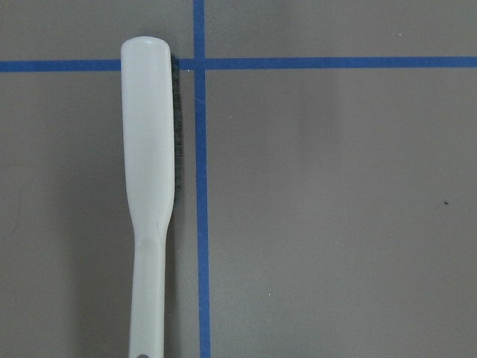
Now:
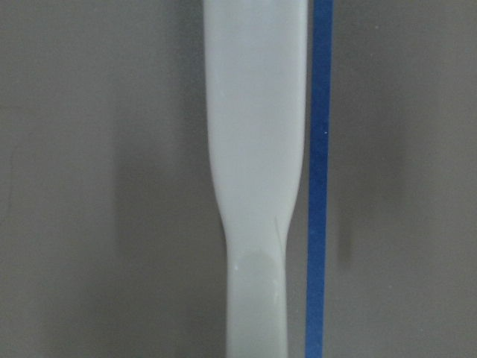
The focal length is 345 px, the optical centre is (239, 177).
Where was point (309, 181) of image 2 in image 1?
[197, 204]
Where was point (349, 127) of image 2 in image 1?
[218, 172]
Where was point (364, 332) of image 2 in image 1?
[235, 296]
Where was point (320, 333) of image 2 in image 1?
[208, 297]
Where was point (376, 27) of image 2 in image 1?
[230, 117]
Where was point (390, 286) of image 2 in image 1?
[248, 267]
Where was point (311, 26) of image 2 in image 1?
[194, 117]
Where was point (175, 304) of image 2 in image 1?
[118, 281]
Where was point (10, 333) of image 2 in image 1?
[14, 303]
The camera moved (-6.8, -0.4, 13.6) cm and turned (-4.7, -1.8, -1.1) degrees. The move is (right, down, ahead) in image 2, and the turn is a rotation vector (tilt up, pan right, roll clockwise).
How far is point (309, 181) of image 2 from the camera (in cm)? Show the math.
In image 1: (197, 204)
Lens distortion: small
Without the rotation = (197, 204) rotated by (4.7, 1.8, 1.1) degrees = (208, 175)
Shift in x = 208 - 309 = -101 px
Pixels from centre = 208 - 239 = -31 px
Depth = (focal length · move right - pixels from centre · move ahead) / shift = (345 · (-6.8) - (-31) · 13.6) / (-101) = (-2346 - (-421.6)) / (-101) = -1924.4 / (-101) = 19.1 cm
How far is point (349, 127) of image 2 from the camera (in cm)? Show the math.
In image 1: (218, 172)
Lens distortion: small
Without the rotation = (218, 172) rotated by (4.7, 1.8, 1.1) degrees = (229, 143)
Shift in x = 229 - 349 = -120 px
Pixels from centre = 229 - 239 = -10 px
Depth = (focal length · move right - pixels from centre · move ahead) / shift = (345 · (-6.8) - (-10) · 13.6) / (-120) = (-2346 - (-136)) / (-120) = -2210 / (-120) = 18.4 cm
